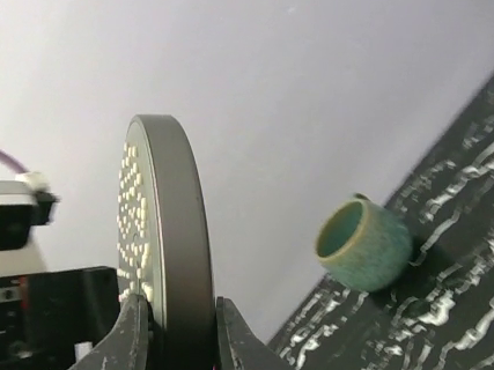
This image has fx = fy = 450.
What's the minimum gripper opening that fits around the teal cup? Reply in plain English. Measured across, the teal cup comes to 11.9 cm.
